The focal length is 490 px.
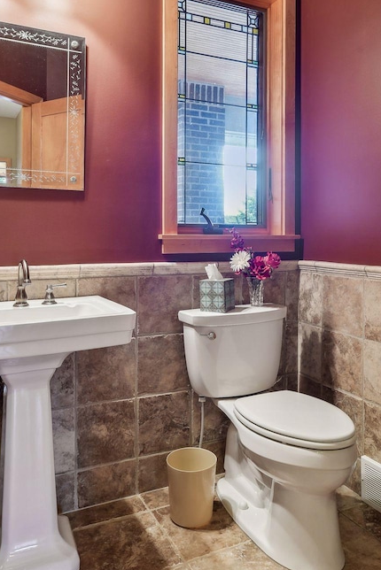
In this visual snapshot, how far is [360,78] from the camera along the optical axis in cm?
201

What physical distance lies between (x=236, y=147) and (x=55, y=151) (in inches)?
35.9

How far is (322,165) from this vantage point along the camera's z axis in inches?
89.7

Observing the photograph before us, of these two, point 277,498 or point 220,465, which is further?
point 220,465

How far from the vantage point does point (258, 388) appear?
2.11 metres

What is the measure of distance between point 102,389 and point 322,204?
1304 mm

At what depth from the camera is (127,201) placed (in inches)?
81.3

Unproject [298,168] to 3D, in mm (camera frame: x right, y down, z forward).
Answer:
(550, -597, 2431)

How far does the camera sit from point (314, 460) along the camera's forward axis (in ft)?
5.11

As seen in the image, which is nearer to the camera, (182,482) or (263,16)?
(182,482)

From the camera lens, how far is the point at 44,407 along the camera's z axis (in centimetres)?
164

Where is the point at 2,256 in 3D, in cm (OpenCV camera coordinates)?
(-71, -11, 186)

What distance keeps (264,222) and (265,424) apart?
3.73 feet

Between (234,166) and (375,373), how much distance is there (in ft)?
3.74

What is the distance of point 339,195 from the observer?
2.18 m

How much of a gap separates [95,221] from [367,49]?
1360 millimetres

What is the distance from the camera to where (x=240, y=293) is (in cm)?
230

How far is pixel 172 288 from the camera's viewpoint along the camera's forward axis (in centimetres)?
215

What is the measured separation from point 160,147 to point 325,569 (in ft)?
5.49

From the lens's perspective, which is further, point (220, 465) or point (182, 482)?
point (220, 465)

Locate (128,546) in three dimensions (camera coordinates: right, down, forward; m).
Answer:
(-0.22, 0.91, 1.82)
